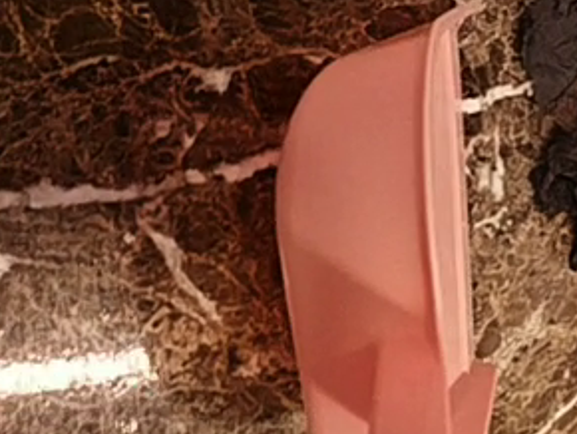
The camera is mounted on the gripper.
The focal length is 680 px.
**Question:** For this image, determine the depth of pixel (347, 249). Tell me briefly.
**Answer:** Estimated at 12.7 cm.

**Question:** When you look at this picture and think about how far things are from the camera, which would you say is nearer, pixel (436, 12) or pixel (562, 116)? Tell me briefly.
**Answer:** That's pixel (436, 12).

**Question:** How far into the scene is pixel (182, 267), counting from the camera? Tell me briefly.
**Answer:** Somewhere near 17.7 cm.

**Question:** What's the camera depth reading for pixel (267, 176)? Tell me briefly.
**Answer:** The camera is 18.7 cm from pixel (267, 176).

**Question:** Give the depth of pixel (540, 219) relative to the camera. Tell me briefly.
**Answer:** Its depth is about 27.0 cm.

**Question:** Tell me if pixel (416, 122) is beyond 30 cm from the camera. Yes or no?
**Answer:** no

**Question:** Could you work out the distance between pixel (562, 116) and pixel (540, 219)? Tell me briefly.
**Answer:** That's roughly 4.5 cm.

